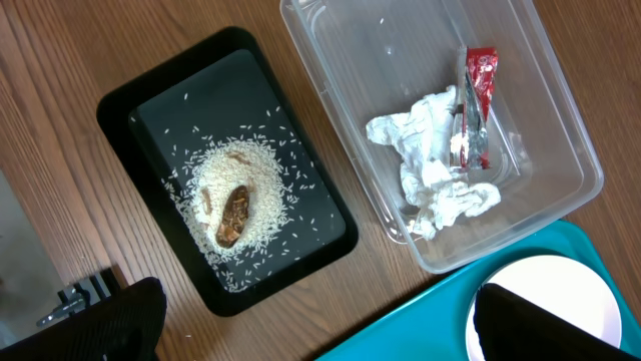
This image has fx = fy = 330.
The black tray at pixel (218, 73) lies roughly 335 mm from the fingertips.
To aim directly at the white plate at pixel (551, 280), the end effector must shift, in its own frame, down.
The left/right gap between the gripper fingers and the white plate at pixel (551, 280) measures 282 mm to the right.
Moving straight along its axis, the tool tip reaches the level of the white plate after 232 mm.
